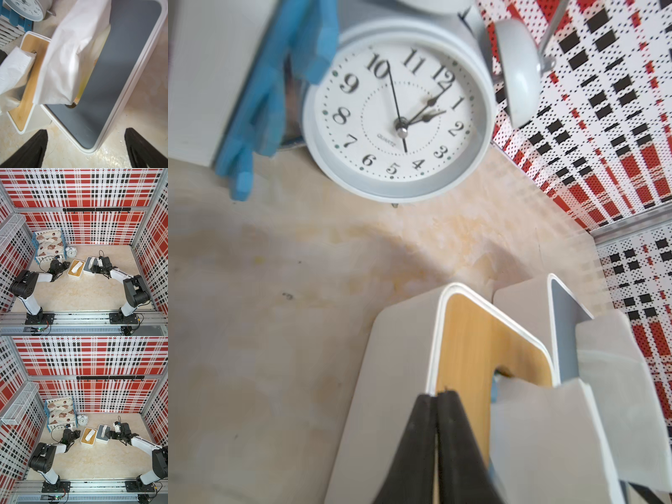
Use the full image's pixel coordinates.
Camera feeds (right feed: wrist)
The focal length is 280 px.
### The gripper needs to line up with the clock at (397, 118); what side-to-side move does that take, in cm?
2.0 centimeters left

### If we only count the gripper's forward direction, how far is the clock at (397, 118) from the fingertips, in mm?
approx. 107 millimeters

